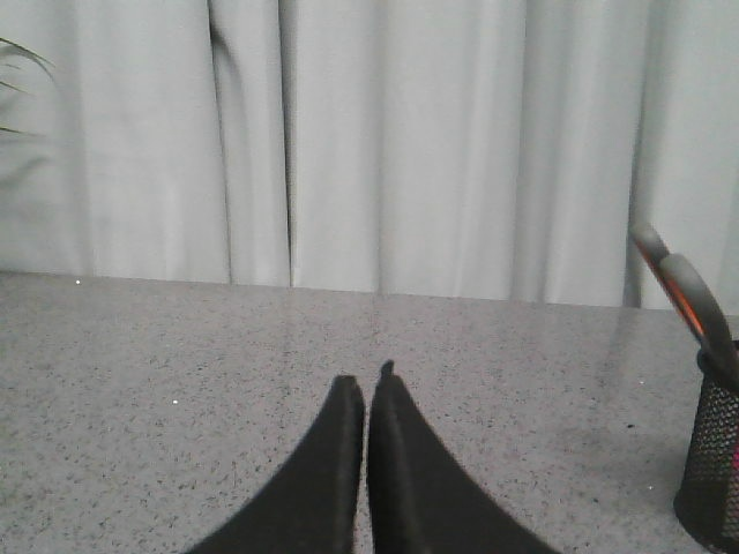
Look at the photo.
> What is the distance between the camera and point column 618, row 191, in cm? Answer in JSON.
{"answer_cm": 65.1}
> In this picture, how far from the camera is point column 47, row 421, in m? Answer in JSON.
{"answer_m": 0.383}
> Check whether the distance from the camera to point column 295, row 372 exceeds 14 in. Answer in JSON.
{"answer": true}
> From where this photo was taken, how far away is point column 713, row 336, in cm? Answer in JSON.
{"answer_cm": 27.0}
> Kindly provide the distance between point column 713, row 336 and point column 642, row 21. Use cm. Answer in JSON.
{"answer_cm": 45.4}
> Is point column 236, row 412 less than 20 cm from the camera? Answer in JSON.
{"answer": false}
